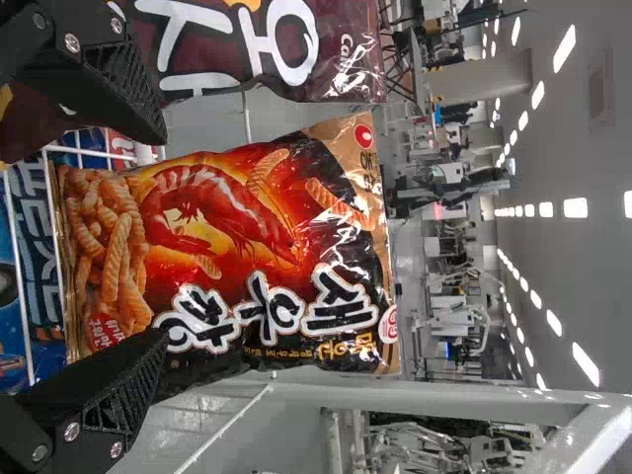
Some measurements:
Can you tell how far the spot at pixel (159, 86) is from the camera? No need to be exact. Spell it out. Twenty-one centimetres.
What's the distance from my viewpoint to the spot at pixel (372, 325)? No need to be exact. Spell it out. Twenty-four centimetres.
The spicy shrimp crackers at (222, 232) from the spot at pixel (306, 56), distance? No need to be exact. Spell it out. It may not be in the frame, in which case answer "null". Twelve centimetres.
